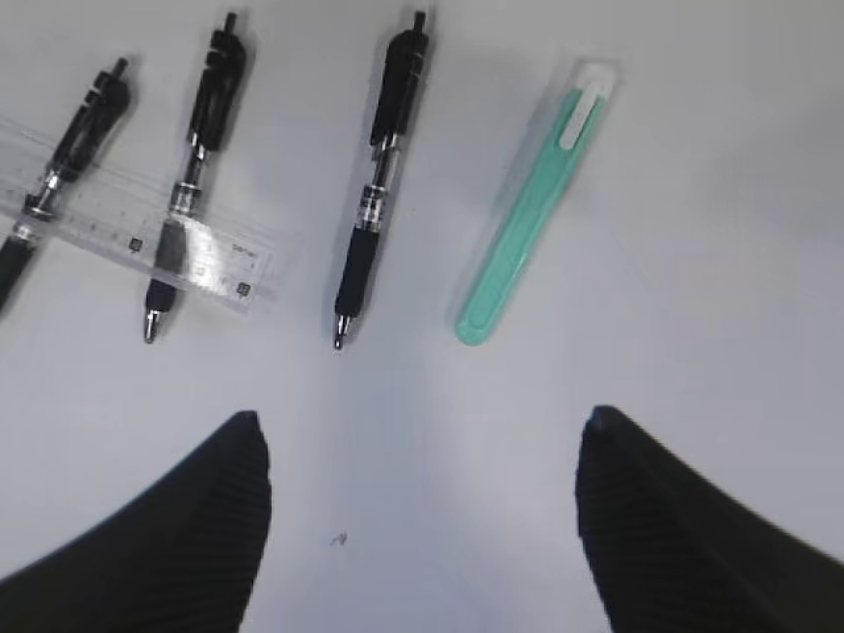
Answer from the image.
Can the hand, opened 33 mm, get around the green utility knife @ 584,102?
Yes.
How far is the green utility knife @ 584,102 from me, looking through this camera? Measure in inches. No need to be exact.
10 in.
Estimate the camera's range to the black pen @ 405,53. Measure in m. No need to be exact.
0.27 m.
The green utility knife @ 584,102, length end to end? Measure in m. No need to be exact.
0.13 m.
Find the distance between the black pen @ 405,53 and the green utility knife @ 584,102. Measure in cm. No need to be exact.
8 cm.
